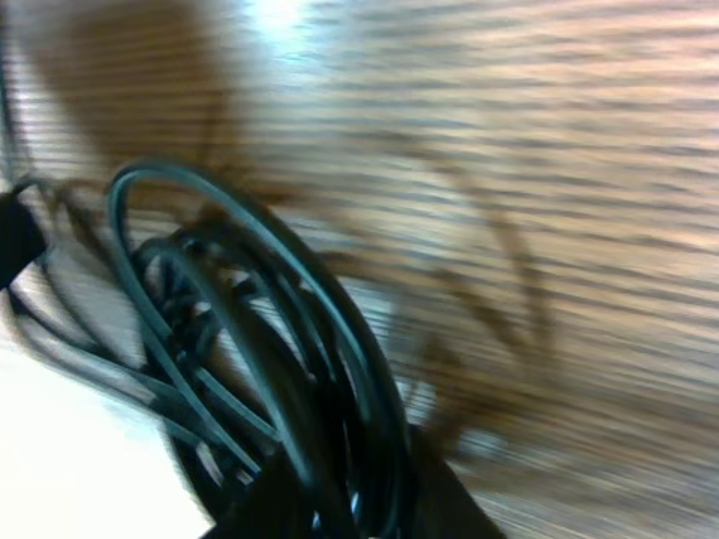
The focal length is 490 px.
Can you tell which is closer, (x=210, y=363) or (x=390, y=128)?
(x=390, y=128)

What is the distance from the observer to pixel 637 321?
0.254ft

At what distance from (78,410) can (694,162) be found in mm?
209

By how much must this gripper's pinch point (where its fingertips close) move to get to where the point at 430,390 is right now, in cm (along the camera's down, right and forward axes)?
(-0.9, 1.5, 0.7)

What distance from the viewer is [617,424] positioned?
0.085m

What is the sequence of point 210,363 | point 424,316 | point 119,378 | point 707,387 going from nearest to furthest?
point 707,387 < point 424,316 < point 210,363 < point 119,378

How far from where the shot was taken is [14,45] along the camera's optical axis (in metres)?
0.134

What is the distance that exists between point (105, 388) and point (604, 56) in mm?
177

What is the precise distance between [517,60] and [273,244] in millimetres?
50

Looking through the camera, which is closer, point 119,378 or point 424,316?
point 424,316

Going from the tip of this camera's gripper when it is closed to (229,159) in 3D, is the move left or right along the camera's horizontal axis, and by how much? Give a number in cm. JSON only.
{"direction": "left", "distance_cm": 2.9}

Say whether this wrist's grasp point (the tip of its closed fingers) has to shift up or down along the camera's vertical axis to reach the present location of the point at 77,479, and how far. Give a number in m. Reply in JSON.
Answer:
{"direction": "down", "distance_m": 0.058}

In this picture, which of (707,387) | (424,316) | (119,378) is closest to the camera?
(707,387)

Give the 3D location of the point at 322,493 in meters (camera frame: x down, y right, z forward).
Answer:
(0.033, -0.005, 0.071)

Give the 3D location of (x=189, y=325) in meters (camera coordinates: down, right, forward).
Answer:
(0.015, -0.045, 0.128)

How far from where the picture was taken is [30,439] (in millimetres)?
224

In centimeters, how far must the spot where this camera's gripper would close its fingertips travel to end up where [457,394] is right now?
2.3

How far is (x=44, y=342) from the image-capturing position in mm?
184

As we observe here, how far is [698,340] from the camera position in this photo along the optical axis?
74 mm

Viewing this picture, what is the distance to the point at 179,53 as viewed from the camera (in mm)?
106

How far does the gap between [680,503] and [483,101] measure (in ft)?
0.253

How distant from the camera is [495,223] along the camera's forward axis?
0.275 ft

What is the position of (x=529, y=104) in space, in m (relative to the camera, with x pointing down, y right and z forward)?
(-0.026, 0.026, 0.075)

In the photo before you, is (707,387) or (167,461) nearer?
(707,387)

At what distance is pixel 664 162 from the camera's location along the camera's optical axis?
2.71 inches
